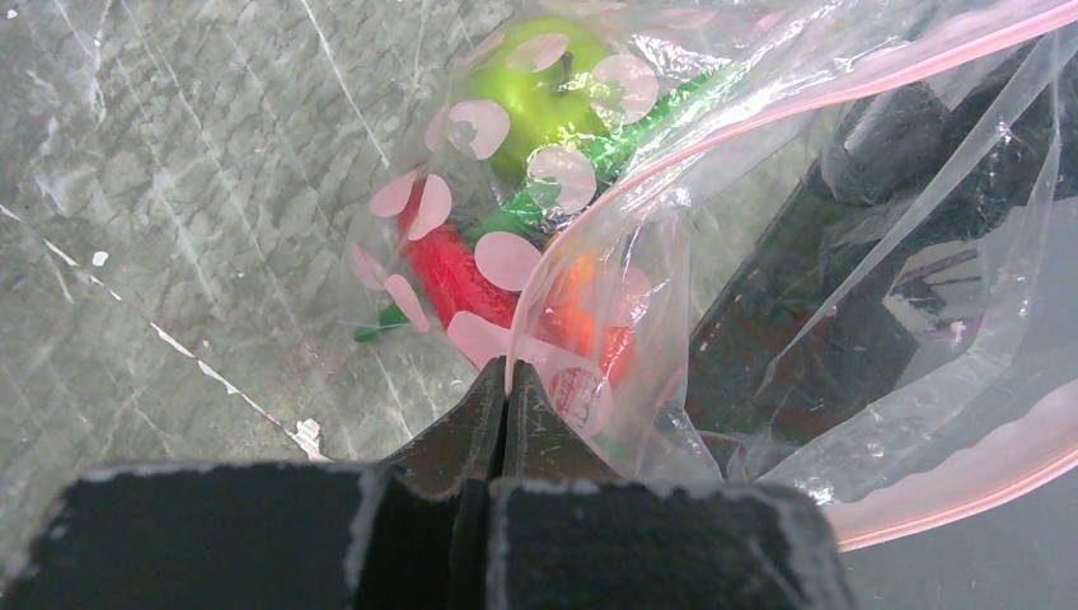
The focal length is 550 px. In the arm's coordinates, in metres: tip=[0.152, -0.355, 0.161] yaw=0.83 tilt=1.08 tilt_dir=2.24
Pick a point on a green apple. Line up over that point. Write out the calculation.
Green apple: pixel (552, 126)
Going straight down, the gripper lands at: (449, 385)
Gap right in the image ≈ 0.016 m
Gap up in the image ≈ 0.084 m
Image right, in the arm's axes = (cos(yaw), sin(yaw)) = (cos(0.83), sin(0.83)) = (0.675, 0.738)
Image up, in the arm's axes = (-sin(yaw), cos(yaw)) = (-0.738, 0.675)
Move = gap right × image right + gap up × image up = 0.016 × (0.675, 0.738) + 0.084 × (-0.738, 0.675) = (-0.051, 0.069) m
Goal = tip + move = (0.152, -0.355) + (-0.051, 0.069) = (0.101, -0.286) m
Length of the move = √((-0.051)² + 0.069²) = 0.086 m
Lined up to begin with (within 0.02 m)? 0.086 ≥ 0.02, so no
